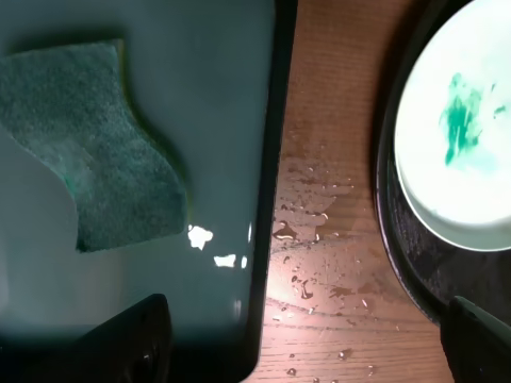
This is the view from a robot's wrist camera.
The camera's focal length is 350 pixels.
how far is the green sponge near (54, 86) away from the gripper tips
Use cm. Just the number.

17.6

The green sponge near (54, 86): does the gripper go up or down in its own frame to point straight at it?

up

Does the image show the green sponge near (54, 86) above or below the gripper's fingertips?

above

